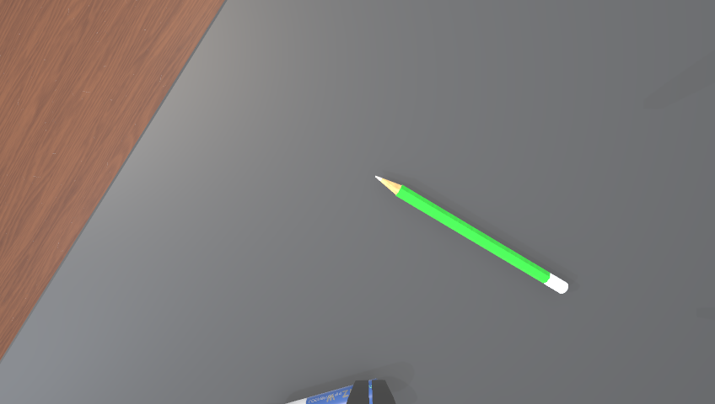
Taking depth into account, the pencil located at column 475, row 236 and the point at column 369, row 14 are 13 cm apart.
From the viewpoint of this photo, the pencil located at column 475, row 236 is 26 cm away.
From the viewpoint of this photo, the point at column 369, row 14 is 25 cm away.
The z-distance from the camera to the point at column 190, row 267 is 28 cm.
